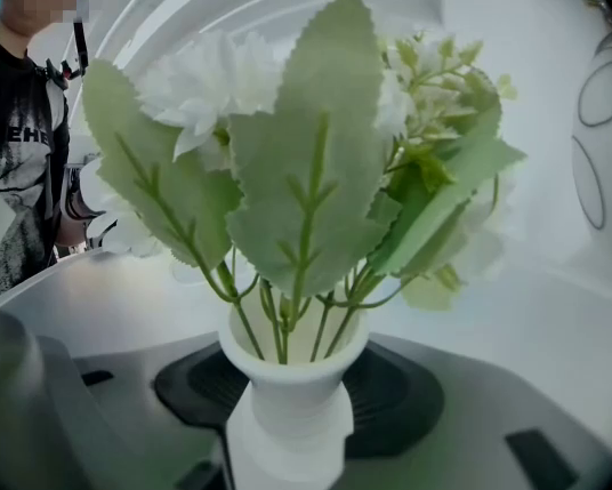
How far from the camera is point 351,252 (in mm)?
62

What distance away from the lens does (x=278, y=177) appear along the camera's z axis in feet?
0.143

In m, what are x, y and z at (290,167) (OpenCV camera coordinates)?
(-0.004, -0.020, 0.042)

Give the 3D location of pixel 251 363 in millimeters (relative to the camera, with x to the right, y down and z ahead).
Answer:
(-23, 52, 64)

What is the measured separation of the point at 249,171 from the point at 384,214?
0.157 feet

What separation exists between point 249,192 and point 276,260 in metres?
0.025

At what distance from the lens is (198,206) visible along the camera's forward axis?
0.052 meters

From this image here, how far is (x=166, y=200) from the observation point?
4.6cm

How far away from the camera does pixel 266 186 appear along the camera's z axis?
0.147 ft

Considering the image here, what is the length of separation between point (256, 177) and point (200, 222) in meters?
0.029

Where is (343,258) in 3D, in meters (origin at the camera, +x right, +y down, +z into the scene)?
(0.014, 0.005, 0.063)

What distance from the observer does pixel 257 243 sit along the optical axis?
55mm

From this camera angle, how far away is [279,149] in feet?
0.131

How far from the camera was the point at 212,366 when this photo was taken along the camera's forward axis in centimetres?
5.8

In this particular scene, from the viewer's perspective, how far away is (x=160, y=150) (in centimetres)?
3.8
